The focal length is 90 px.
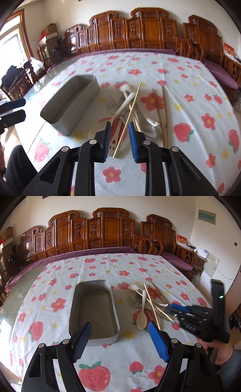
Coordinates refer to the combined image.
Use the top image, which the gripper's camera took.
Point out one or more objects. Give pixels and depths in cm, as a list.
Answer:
- chopstick [128,119]: 20.0 cm
- red-patterned handle [116,135]: 19.0 cm

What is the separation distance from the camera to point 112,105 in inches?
10.12

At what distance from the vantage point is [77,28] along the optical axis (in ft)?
3.831

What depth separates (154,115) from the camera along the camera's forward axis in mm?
213

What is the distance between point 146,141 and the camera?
0.250 feet

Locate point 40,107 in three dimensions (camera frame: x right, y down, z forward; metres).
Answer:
(-0.368, 0.025, 0.315)

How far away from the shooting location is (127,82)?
33.0cm

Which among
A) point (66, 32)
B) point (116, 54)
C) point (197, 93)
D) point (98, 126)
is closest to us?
point (98, 126)

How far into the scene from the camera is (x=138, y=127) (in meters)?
0.186

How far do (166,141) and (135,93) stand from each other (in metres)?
0.139

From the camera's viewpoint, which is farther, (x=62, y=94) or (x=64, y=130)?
(x=62, y=94)

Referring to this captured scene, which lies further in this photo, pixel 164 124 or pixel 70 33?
pixel 70 33

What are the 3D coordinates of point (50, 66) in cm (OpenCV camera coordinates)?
(-134.8, -68.4, 134.2)

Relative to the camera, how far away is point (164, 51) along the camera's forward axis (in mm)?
886

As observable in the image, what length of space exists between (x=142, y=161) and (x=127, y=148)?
0.112 meters

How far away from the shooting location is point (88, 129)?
211 mm

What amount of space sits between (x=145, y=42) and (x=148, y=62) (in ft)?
2.779

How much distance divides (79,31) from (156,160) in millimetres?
1898
